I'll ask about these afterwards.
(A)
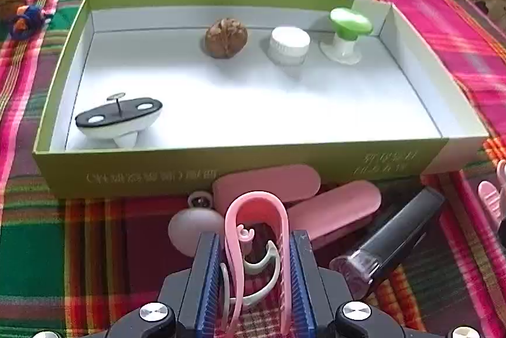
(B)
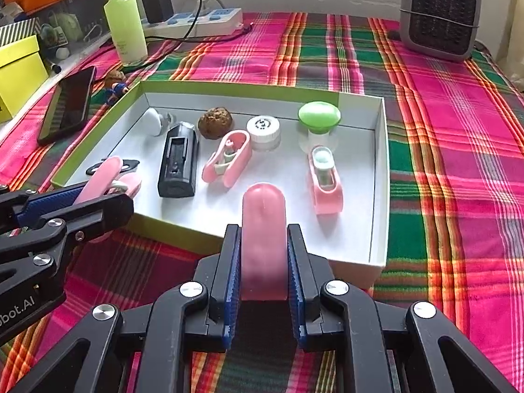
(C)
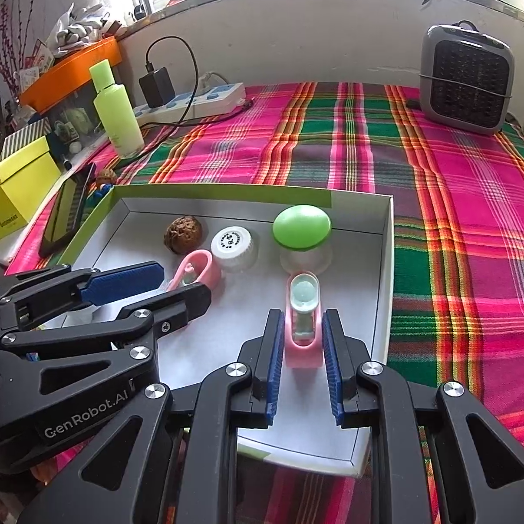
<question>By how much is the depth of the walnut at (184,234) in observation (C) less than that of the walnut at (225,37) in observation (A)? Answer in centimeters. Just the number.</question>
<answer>5.5</answer>
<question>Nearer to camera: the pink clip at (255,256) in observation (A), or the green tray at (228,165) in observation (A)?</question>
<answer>pink clip</answer>
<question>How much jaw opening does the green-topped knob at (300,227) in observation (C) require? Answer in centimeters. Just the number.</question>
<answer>3.3</answer>
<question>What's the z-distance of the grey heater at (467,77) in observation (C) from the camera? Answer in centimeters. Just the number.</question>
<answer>21.1</answer>
